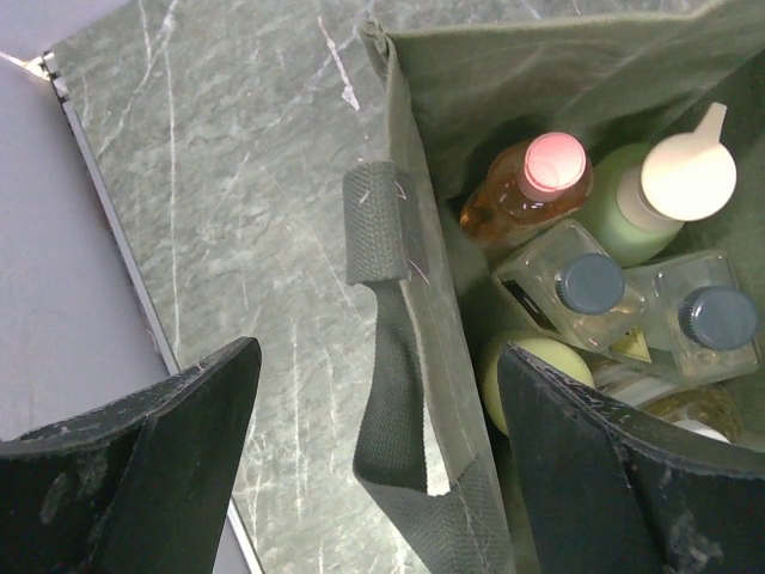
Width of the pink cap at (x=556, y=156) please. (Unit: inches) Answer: 1.5 in
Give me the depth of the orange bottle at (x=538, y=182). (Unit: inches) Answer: 9.6 in
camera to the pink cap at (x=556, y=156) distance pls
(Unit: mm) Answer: 240 mm
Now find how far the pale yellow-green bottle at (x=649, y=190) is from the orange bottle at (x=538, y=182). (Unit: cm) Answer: 6.6 cm
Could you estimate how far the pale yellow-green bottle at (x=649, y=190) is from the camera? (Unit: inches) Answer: 10.0 in
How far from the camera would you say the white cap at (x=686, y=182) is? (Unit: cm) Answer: 25.1 cm
